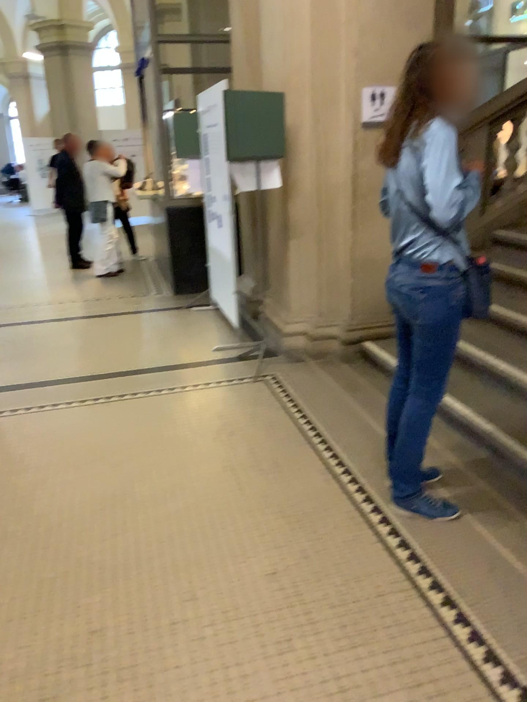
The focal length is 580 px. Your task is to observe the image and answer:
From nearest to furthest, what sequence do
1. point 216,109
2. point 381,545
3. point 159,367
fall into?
point 381,545
point 216,109
point 159,367

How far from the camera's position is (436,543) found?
7.41 ft

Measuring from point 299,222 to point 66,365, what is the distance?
202cm

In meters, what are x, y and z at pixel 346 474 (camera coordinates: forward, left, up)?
(2.78, -0.39, -0.60)

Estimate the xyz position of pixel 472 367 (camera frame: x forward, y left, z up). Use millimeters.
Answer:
(3410, -1224, -109)

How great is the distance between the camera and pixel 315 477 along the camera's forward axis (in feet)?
9.06

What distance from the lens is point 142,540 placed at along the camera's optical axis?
234 cm

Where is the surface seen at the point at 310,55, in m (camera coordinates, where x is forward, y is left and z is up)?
(3.79, -0.30, 1.93)

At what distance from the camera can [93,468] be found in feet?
9.53

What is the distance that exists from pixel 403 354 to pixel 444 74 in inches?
40.8

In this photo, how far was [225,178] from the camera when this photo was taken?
396 cm

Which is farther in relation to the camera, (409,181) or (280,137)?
(280,137)

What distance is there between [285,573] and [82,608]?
2.37 ft

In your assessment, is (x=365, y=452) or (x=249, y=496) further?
(x=365, y=452)

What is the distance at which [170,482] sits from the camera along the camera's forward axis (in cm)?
276

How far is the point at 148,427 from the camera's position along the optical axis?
3330 millimetres

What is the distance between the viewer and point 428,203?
6.47 feet

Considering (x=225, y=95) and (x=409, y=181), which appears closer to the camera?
(x=409, y=181)

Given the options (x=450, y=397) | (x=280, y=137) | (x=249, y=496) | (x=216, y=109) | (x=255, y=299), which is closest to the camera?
(x=249, y=496)

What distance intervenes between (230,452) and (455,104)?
191cm

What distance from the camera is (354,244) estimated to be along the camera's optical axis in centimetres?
397

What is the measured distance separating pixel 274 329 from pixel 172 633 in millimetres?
2848

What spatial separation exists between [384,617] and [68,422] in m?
2.23
